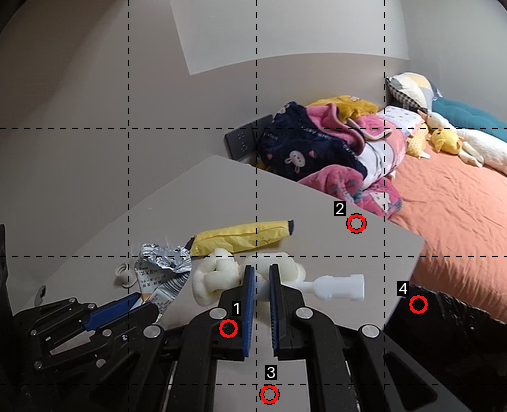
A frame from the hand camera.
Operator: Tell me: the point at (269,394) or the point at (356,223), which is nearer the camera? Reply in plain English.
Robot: Of the point at (356,223) and the point at (269,394), the one nearer the lens is the point at (269,394).
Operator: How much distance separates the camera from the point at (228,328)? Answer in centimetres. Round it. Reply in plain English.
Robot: The point at (228,328) is at a depth of 7 centimetres.
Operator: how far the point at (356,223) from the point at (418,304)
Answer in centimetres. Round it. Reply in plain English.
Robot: The estimated distance from the point at (418,304) to the point at (356,223) is 19 centimetres.
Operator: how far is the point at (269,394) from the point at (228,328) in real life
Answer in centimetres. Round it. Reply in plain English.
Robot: The estimated distance from the point at (269,394) to the point at (228,328) is 14 centimetres.
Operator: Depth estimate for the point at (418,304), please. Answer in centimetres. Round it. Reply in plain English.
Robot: Along the camera's viewing axis, the point at (418,304) is 24 centimetres out.
